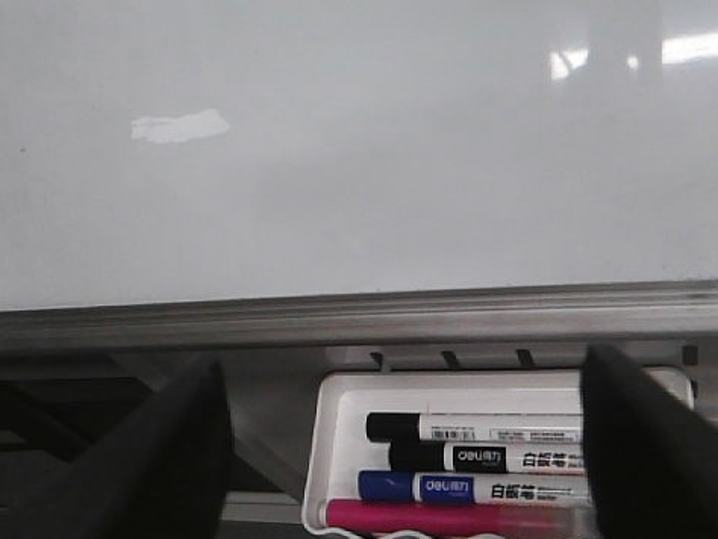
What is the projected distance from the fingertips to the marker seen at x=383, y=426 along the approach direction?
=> 25 centimeters
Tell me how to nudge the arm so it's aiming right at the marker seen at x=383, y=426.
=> 1 centimeter to the left, then 20 centimeters down
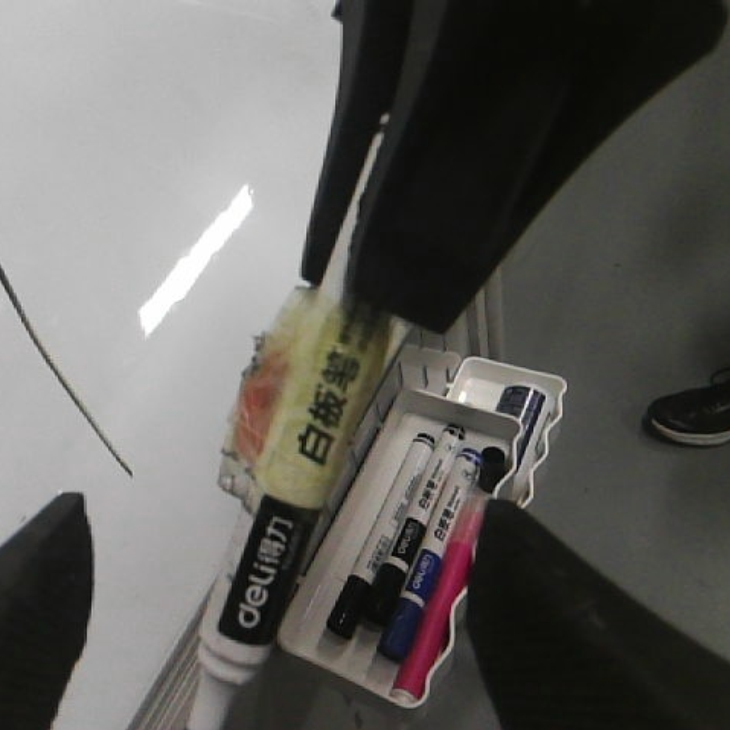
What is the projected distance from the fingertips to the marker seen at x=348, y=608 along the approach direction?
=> 25 centimeters
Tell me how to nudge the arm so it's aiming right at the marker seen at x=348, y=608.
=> 4 centimeters to the right, then 23 centimeters down
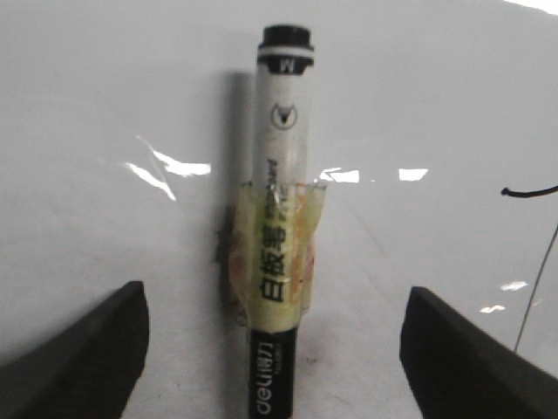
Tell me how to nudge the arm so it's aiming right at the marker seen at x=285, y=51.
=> 0 centimeters to the right, then 7 centimeters up
